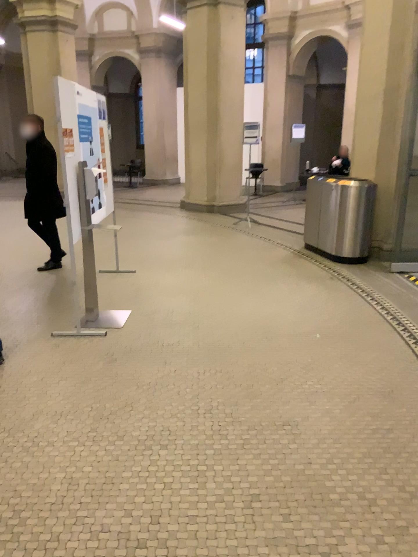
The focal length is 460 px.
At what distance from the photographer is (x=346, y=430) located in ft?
8.18

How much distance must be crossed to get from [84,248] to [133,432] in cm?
178

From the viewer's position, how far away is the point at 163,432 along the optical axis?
97.7 inches

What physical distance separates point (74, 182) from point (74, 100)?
0.80 metres

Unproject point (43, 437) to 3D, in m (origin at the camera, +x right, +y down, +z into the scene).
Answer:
(-0.87, 0.87, 2.44)

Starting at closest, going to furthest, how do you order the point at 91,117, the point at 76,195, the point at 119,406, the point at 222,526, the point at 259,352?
the point at 222,526 → the point at 119,406 → the point at 259,352 → the point at 76,195 → the point at 91,117

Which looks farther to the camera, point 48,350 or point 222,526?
point 48,350

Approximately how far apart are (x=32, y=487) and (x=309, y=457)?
131 centimetres

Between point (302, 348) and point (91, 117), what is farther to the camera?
point (91, 117)

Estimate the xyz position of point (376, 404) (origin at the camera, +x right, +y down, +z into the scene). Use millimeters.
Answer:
(997, 784, 2736)

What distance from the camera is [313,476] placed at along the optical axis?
2.16 meters

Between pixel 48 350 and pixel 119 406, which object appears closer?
pixel 119 406

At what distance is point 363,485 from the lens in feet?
6.91

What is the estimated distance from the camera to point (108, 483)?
2.12 m

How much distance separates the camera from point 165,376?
3.08 metres

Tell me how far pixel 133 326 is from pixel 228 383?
119 cm

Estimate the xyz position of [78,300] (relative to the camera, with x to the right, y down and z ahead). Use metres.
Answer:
(-1.26, 0.27, 4.48)

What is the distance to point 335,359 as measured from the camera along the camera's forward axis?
331 centimetres

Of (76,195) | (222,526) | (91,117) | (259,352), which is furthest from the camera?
(91,117)

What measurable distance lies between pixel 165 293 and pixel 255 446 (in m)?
2.44

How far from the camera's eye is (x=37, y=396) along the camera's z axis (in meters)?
2.83

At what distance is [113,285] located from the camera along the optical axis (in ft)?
15.9

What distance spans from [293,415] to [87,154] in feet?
8.61
